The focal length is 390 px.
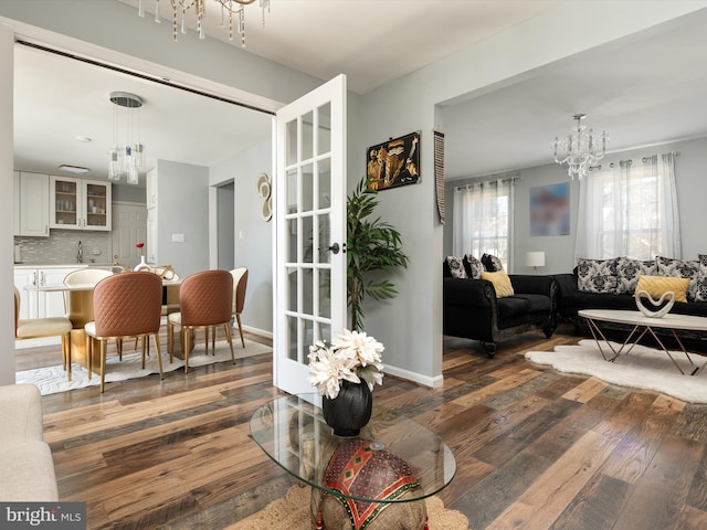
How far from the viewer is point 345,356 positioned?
131 cm

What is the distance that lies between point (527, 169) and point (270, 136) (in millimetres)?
4489

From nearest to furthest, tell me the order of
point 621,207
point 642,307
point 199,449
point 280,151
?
1. point 199,449
2. point 280,151
3. point 642,307
4. point 621,207

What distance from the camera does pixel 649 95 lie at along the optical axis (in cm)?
380

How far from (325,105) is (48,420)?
2650 millimetres

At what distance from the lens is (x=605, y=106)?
4.08 m

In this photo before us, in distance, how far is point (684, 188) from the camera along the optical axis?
5188 mm

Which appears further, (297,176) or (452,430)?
(297,176)

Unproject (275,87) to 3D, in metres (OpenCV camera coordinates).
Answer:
(-0.60, -1.37, 3.01)

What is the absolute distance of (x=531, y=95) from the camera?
380 centimetres

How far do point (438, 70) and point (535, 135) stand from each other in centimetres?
273

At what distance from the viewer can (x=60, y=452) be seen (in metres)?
2.00

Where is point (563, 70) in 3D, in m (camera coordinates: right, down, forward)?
(1.77, -1.64, 3.27)

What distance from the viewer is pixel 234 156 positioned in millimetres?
5754

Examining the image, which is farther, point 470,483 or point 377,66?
point 377,66

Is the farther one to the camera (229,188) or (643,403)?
(229,188)

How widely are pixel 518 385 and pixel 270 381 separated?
1.98m

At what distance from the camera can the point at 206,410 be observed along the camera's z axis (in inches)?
101

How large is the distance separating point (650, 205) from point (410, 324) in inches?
178

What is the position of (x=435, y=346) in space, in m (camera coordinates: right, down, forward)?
(0.65, 0.64, 3.05)

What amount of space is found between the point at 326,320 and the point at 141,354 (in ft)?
7.51

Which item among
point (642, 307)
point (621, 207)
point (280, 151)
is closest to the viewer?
point (280, 151)

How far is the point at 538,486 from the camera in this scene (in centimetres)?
168
